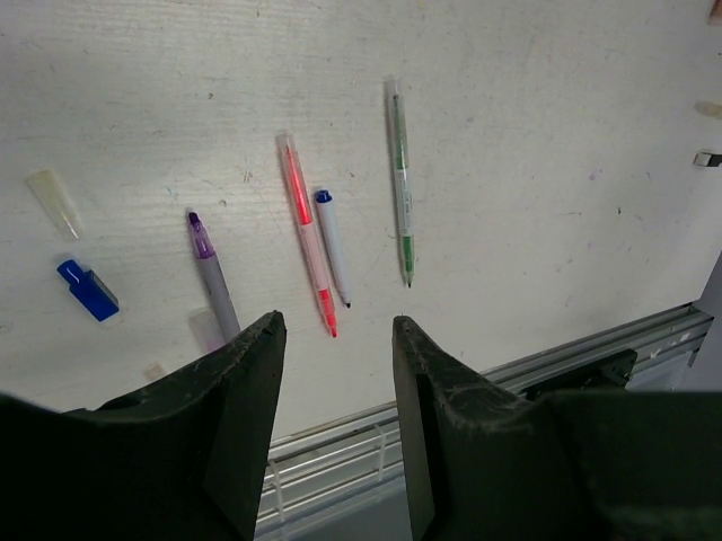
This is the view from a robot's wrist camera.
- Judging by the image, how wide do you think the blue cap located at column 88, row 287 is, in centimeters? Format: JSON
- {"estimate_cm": 1.3}
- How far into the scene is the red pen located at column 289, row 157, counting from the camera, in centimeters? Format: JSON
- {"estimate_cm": 24.5}
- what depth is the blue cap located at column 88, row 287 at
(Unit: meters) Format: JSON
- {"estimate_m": 0.218}
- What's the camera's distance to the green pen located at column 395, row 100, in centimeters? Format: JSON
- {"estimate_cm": 26.5}
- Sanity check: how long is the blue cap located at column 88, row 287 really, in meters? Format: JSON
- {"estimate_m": 0.034}
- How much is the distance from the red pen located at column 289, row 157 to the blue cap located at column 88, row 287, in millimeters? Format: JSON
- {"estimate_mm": 123}
